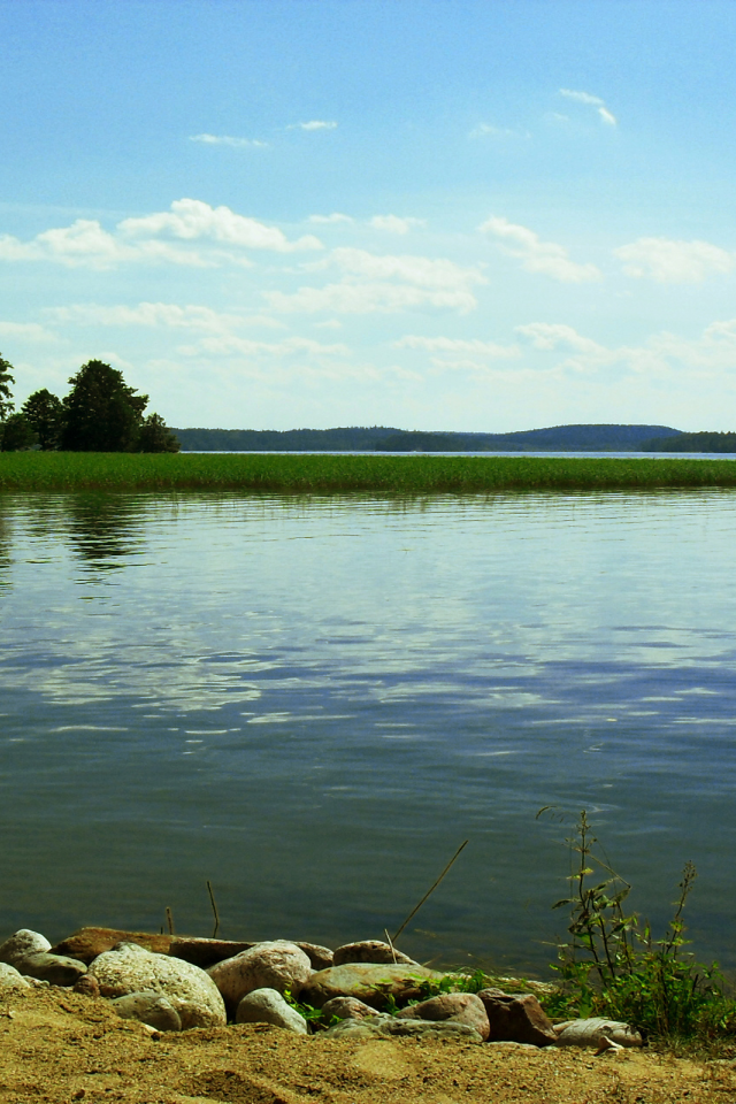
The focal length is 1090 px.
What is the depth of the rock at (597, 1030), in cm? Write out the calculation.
Endpoints: (555, 1041), (642, 1041)
Real size ~ 37.7 cm
Size in the image = 642 - 555 = 87 px
Depth = focal length * real size / size in the image = 1090 * 37.7 / 87 = 472.3 cm
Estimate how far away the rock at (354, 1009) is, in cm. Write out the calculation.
Endpoints: (323, 1016), (378, 1010)
Real size ~ 26.0 cm
Size in the image = sqrt((378 - 323)**2 + (1016 - 1010)**2) = 55 px
Depth = focal length * real size / size in the image = 1090 * 26.0 / 55 = 515.3 cm
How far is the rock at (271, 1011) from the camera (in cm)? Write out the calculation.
Endpoints: (235, 1010), (306, 1022)
Real size ~ 33.0 cm
Size in the image = sqrt((306 - 235)**2 + (1022 - 1010)**2) = 72 px
Depth = focal length * real size / size in the image = 1090 * 33.0 / 72 = 499.6 cm
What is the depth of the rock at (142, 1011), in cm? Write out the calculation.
Endpoints: (109, 1001), (182, 1026)
Real size ~ 34.6 cm
Size in the image = sqrt((182 - 109)**2 + (1026 - 1001)**2) = 77 px
Depth = focal length * real size / size in the image = 1090 * 34.6 / 77 = 489.8 cm
